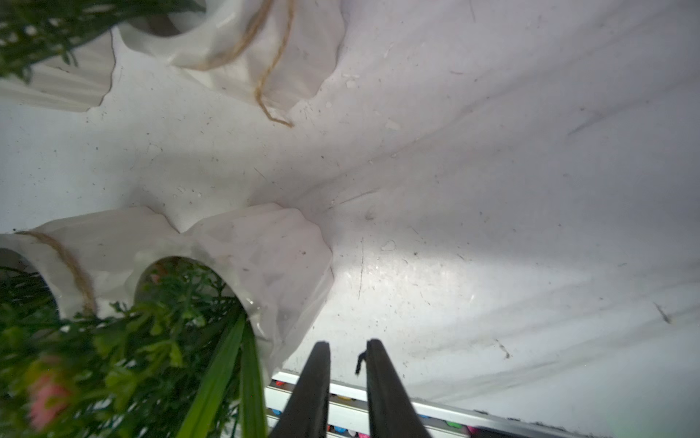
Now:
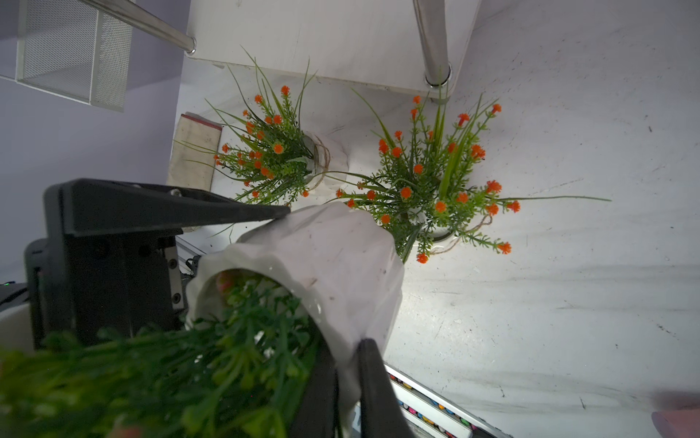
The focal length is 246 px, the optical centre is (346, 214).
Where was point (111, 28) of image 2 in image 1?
out of view
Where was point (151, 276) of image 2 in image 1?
moved
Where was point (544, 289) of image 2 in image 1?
[532, 105]
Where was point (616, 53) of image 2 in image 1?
out of view
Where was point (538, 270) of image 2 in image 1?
[510, 68]
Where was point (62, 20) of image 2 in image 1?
out of view
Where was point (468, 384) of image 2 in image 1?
[439, 359]
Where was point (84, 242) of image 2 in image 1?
moved
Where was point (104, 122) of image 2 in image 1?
out of view
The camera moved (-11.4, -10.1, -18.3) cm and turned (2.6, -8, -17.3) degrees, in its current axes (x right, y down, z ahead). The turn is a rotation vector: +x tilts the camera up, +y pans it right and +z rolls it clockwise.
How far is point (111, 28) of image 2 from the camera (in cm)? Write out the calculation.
Match in image 1: out of view, so can't triangulate
Estimated depth ≈ 38.6 cm
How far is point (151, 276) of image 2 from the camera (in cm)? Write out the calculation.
Match in image 1: it moved, so can't triangulate
Estimated depth ≈ 14.2 cm
